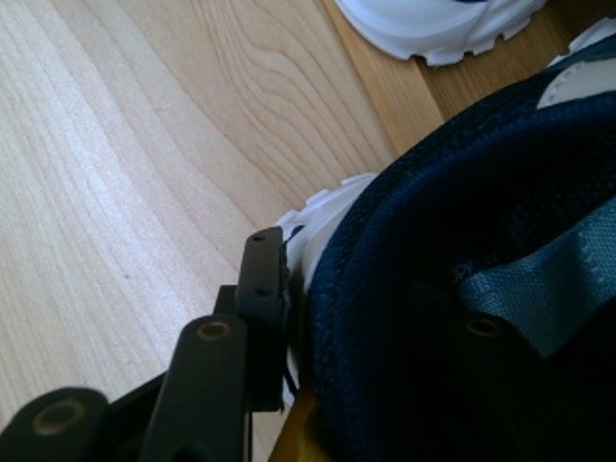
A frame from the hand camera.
1. Camera-to-pixel (120, 391) range? Answer in a sentence.
The depth is 0.159 meters.
2. distance camera pixel (205, 258)
Tell me briefly.
Roughly 0.160 meters from the viewpoint.
3. How much distance separates the camera from pixel (93, 91)? Tell me briefly.
About 0.159 meters from the camera.
4. Tell me the distance from the viewpoint to pixel (195, 129). Tell me briefly.
0.161 meters, roughly.
5. Give me the depth of pixel (449, 95). Tell me briefly.
0.163 meters, roughly.
6. At what distance from the camera does pixel (41, 345) appear? Answer in a sentence.
It's about 0.158 meters away.
7. What's the depth of pixel (87, 210) in this frame? Answer in a sentence.
It's about 0.159 meters away.
